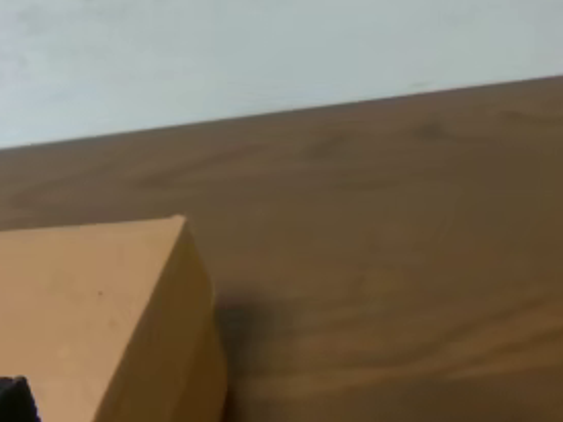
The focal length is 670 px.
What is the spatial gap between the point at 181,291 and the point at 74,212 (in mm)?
272

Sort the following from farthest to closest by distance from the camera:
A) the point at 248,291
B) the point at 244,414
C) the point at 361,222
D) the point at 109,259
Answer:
the point at 361,222
the point at 248,291
the point at 244,414
the point at 109,259

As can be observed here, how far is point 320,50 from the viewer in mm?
593

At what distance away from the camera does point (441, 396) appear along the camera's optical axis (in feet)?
1.018

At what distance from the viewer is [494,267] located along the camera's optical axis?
15.02 inches

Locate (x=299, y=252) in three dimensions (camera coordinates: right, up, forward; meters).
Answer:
(0.013, -0.027, 0.426)

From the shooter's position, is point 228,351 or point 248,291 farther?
point 248,291

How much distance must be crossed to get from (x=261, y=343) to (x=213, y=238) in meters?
0.113

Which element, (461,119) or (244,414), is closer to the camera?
(244,414)

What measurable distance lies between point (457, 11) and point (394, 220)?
238mm

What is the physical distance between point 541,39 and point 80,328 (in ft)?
1.646

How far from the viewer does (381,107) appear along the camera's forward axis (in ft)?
1.954

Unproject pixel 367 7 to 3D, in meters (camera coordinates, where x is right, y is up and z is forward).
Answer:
(0.076, 0.178, 0.570)

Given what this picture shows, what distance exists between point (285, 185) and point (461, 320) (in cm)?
19.6

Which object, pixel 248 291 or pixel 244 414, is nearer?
pixel 244 414

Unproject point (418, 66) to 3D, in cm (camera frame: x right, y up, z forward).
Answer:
(12.7, 13.3, 59.8)

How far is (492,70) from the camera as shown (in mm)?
598

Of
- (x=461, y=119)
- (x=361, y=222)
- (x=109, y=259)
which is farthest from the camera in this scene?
(x=461, y=119)

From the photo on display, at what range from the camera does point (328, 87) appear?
611mm

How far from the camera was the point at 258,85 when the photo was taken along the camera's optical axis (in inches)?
24.06

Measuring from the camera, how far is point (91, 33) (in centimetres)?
59.0

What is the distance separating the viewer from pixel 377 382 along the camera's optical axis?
32.5cm

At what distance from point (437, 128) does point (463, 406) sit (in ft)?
0.969
